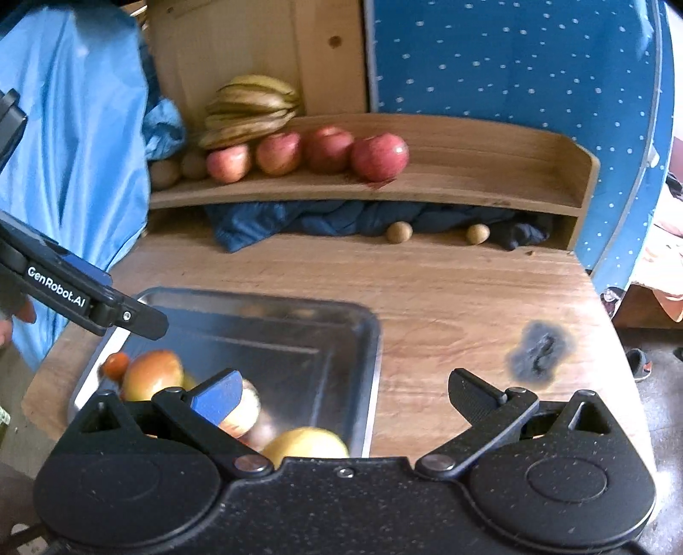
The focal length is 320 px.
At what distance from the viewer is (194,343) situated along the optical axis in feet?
0.993

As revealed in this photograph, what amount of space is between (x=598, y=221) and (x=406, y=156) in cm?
34.4

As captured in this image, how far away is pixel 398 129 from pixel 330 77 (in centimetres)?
12.4

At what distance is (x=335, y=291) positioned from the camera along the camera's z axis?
1.131 ft

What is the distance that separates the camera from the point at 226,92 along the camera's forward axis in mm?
359

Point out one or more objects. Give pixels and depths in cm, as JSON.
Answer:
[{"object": "steel tray", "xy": [363, 342], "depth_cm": 28.3}, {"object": "curved wooden shelf", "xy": [470, 187], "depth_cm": 36.1}]

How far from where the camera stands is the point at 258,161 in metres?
0.406

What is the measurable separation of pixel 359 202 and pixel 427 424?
0.282 metres

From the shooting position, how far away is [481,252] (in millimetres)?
373

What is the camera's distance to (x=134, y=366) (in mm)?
225

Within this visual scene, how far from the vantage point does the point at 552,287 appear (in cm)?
31.8

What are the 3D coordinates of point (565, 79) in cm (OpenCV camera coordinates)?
(30.6, -29.8, 28.5)

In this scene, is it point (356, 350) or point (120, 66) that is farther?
point (120, 66)

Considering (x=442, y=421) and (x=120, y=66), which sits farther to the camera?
(x=120, y=66)

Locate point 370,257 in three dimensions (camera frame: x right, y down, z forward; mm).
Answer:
(30, -44, 382)

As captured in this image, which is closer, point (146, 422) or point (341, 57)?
point (146, 422)

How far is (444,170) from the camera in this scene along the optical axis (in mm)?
399

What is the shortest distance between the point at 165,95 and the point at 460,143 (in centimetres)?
49.3
